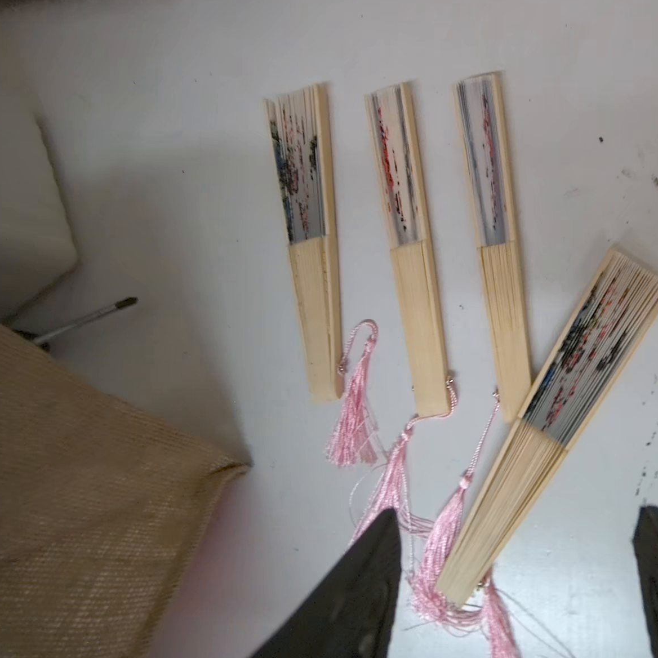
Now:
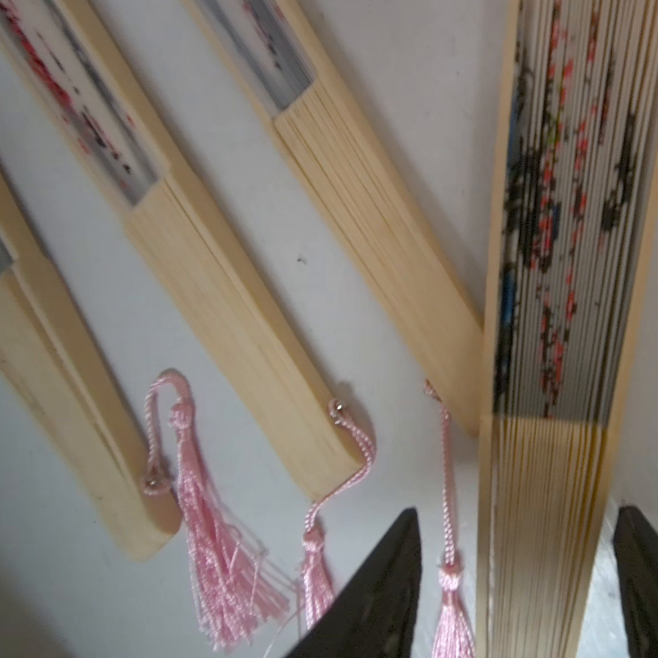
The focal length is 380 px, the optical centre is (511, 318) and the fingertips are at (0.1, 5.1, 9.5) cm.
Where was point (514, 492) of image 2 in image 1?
[514, 458]
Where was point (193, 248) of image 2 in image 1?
[418, 279]
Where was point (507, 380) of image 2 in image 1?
[533, 408]
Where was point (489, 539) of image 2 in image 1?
[490, 474]
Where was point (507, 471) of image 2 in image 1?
[516, 446]
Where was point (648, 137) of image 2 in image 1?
[628, 343]
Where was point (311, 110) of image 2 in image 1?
[500, 253]
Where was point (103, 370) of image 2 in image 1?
[339, 304]
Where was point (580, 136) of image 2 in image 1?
[603, 329]
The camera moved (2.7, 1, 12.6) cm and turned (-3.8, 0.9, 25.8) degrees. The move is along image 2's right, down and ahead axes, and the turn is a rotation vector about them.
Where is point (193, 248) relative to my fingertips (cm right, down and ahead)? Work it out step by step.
Same point in image 1: (418, 279)
Lens distortion: small
With the camera's turn undone = (418, 279) rotated by (3.8, -0.9, -25.8) degrees = (398, 300)
Shift in x = 398 - 193 = 205 px
Pixels from centre = 398 - 511 = -113 px
Depth = (focal length * move right - pixels from centre * move ahead) / shift = (380 * 2.7 - (-113) * 12.6) / 205 = (1026 - (-1423.8)) / 205 = 2449.8 / 205 = 12.0 cm
Right of the camera = (x - centre x) * depth / focal length = (193 - 511) * 12.0 / 380 = -10.0 cm
Down from the camera = (y - centre y) * depth / focal length = (248 - 318) * 12.0 / 380 = -2.2 cm
Offset = (right, down, depth) - fingertips = (-10.0, -2.2, 12.0) - (0.1, 5.1, 9.5) = (-10.1, -7.3, 2.5) cm
Between the fingers? no
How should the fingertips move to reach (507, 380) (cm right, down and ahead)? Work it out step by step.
Same point in image 1: (533, 408)
Lens distortion: small, but non-square pixels can throw off triangulation
Estimated depth: about 9.9 cm
Right of the camera = (x - centre x) * depth / focal length = (507 - 511) * 9.9 / 380 = -0.1 cm
Down from the camera = (y - centre y) * depth / focal length = (380 - 318) * 9.9 / 380 = 1.6 cm
Offset = (right, down, depth) - fingertips = (-0.1, 1.6, 9.9) - (0.1, 5.1, 9.5) = (-0.2, -3.5, 0.4) cm
Between the fingers? no
